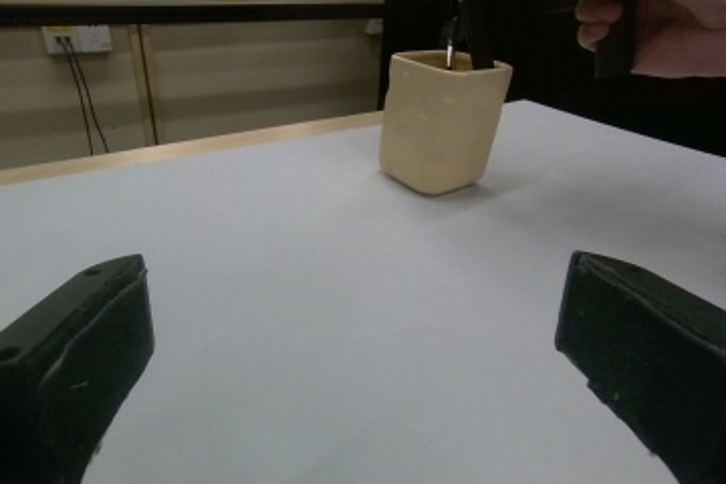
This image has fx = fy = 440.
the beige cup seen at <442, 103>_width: 9.8 centimetres
